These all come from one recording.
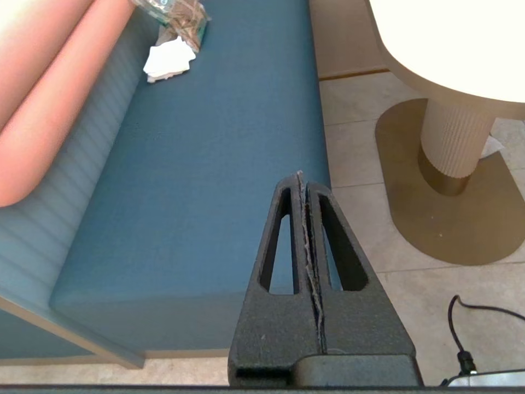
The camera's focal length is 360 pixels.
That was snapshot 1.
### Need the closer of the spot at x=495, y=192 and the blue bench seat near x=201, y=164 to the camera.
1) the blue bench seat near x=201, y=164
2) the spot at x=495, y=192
1

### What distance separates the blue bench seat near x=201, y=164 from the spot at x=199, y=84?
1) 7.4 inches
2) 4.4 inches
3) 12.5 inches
3

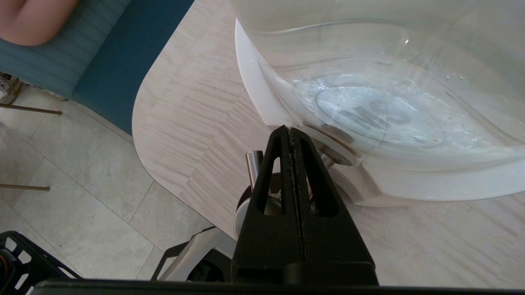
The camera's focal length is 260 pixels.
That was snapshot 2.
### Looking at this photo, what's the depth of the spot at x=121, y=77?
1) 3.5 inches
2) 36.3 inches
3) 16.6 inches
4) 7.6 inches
2

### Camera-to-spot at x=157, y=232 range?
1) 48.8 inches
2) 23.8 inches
1

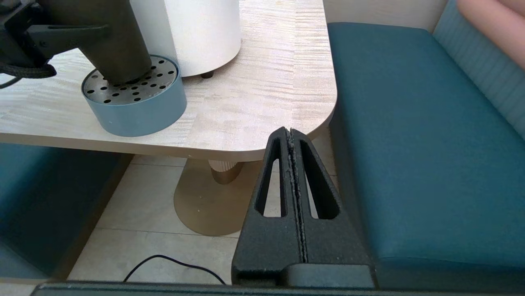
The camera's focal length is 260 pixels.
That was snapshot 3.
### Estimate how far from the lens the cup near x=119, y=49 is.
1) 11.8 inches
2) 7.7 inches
1

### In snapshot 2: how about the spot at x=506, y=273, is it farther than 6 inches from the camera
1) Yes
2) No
1

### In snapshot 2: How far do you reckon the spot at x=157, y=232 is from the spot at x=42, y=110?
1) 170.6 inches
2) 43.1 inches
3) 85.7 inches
2

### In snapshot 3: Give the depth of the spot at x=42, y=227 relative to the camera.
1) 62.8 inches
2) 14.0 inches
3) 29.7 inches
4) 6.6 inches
3

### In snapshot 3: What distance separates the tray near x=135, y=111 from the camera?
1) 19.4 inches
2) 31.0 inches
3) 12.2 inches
3

